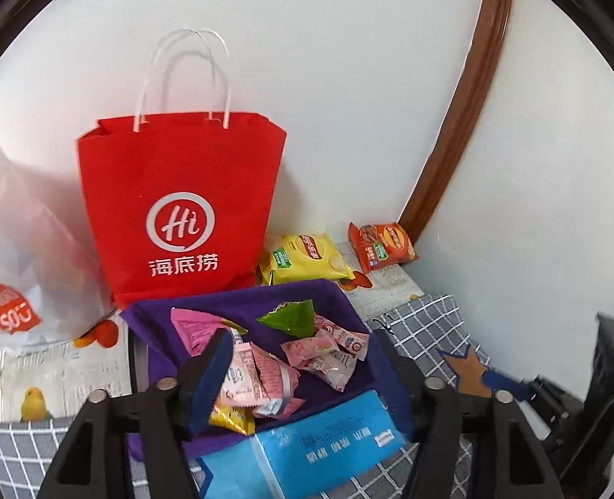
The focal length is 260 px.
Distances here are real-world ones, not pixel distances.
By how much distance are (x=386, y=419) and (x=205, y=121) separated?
1.425 feet

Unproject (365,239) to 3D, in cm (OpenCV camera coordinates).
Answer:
(13.3, -2.3, 57.4)

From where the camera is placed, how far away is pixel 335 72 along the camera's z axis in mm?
339

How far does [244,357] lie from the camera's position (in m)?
0.266

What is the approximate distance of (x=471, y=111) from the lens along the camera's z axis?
1.499ft

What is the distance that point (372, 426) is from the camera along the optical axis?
230mm

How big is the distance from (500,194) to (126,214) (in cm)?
69.5

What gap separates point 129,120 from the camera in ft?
0.777

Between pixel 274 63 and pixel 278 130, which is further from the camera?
pixel 274 63

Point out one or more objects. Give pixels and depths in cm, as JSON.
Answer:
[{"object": "purple cloth", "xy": [230, 307], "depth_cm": 36.9}]

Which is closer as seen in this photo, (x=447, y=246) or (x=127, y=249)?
(x=127, y=249)

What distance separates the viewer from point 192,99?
27.7 centimetres

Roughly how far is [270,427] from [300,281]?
9.76 inches

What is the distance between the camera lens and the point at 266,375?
260mm

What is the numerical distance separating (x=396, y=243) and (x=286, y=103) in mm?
415

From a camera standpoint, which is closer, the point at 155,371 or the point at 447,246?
the point at 155,371

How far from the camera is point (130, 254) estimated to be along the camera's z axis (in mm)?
261

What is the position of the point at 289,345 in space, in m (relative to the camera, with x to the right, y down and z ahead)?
(-0.024, 0.135, 0.342)
